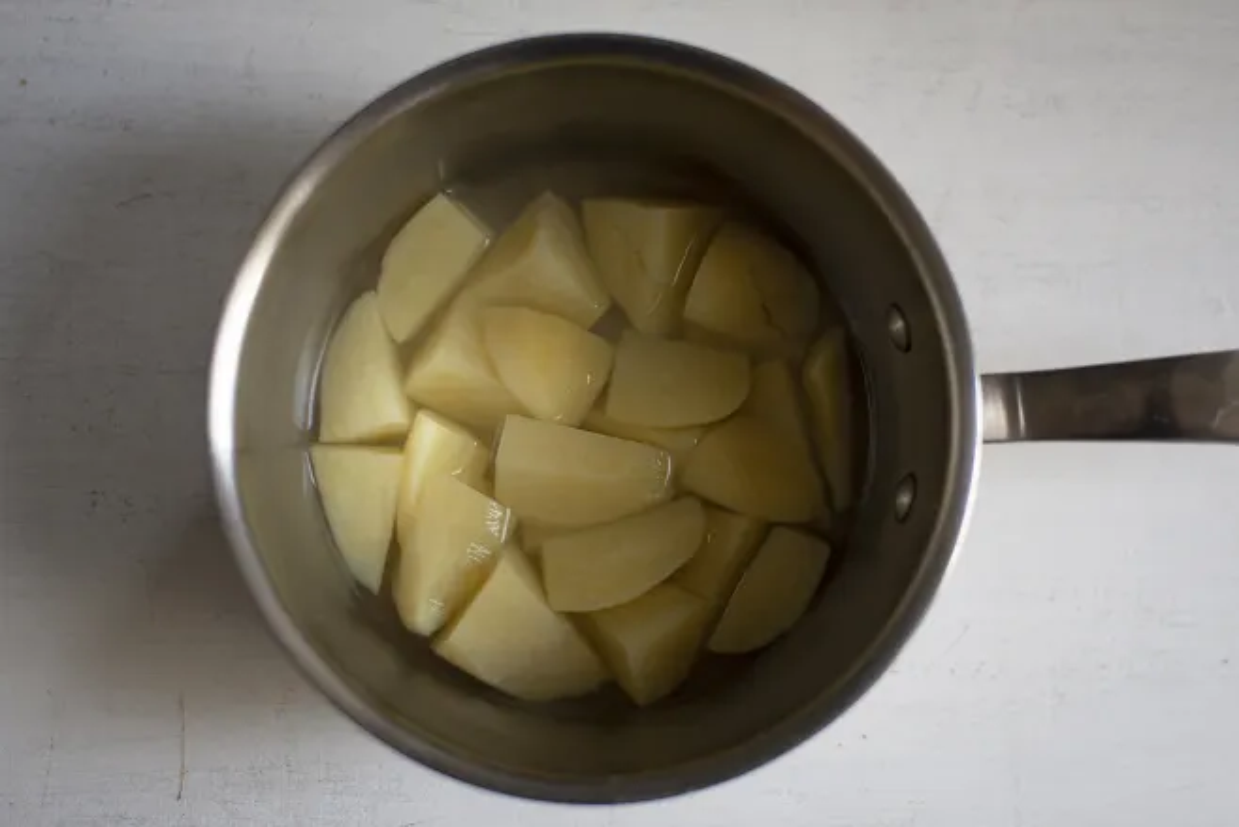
need width of the potato chunk at column 577, row 473 26 mm
need width of the metal handle at column 1117, row 402 18 mm
The pale yellow potato piece at column 833, row 413 is how far from the potato chunk at column 577, row 473? 75 mm
Please, the length of the pale yellow potato piece at column 833, row 413? 50 mm
Which has the larger depth value, the metal handle at column 1117, row 402 or the pale yellow potato piece at column 833, row 413? the pale yellow potato piece
how long the potato chunk at column 577, row 473 in real life 49 mm
